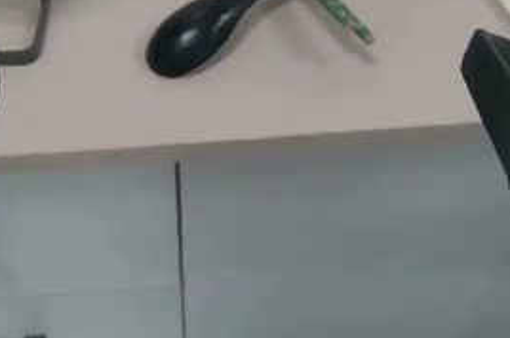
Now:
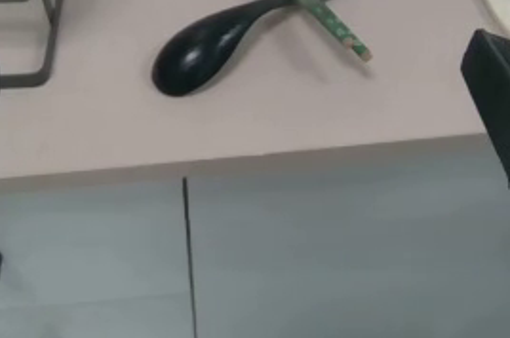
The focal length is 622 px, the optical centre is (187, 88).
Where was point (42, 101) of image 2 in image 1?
[32, 79]
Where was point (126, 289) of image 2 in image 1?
[114, 280]
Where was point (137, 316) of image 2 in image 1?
[125, 308]
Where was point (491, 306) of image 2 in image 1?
[485, 306]
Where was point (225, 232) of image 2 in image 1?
[218, 222]
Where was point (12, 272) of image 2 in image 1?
out of view
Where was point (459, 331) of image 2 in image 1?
[451, 331]
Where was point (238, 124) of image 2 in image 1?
[235, 106]
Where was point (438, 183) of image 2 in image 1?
[438, 174]
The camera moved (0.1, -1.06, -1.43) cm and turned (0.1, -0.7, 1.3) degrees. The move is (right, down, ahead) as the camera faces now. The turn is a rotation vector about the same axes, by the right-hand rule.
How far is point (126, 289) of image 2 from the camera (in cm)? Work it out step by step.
In image 1: (114, 280)
Lens distortion: small
With the camera's turn undone = (114, 280) rotated by (-0.1, 0.7, -1.3) degrees = (126, 282)
Disparity in y = 282 - 289 = -7 px, too small to triangulate
Estimated depth ≈ 52.4 cm
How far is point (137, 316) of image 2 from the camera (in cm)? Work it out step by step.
In image 1: (125, 308)
Lens distortion: small
With the camera's turn undone = (125, 308) rotated by (-0.1, 0.7, -1.3) degrees = (138, 310)
Disparity in y = 310 - 316 = -6 px, too small to triangulate
Estimated depth ≈ 58.2 cm
